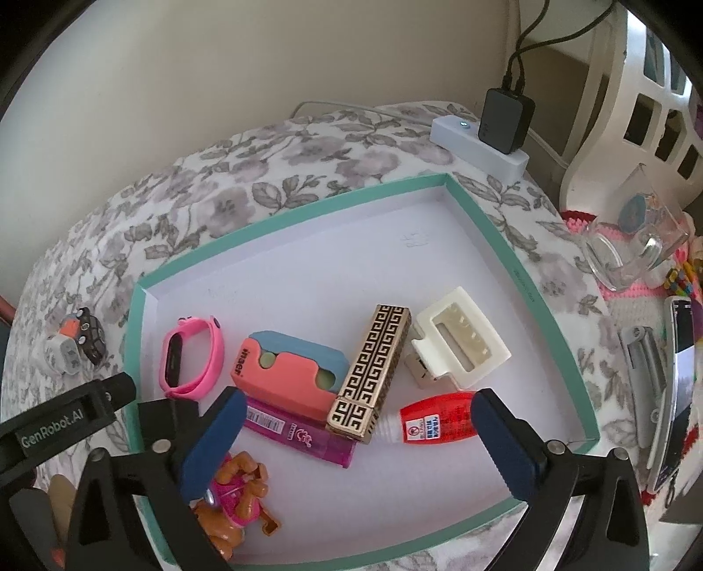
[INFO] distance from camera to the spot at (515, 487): 6.2 centimeters.
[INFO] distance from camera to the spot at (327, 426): 12.3 centimeters.
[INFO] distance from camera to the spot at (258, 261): 20.9 centimeters.
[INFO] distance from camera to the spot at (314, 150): 28.1 centimeters.
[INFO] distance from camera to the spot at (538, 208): 21.7 centimeters.
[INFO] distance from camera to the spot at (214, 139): 36.0 centimeters.
